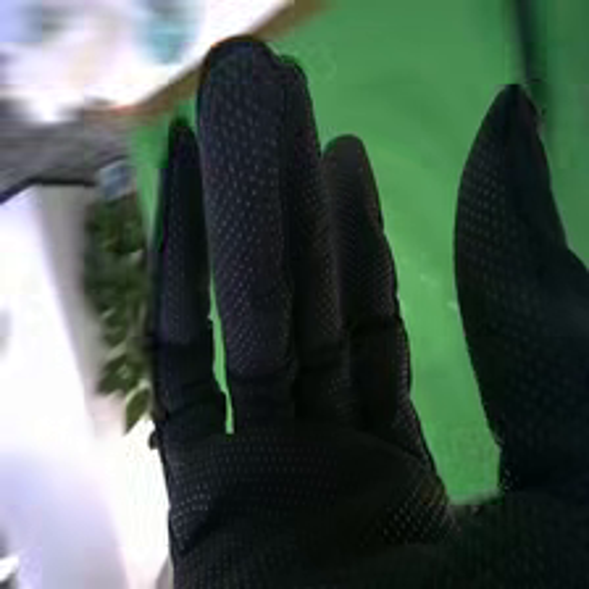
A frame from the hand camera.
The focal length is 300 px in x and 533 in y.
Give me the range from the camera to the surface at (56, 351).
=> 2.40 m
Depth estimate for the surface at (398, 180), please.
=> 1.18 m
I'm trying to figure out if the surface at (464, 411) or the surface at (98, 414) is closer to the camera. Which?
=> the surface at (464, 411)
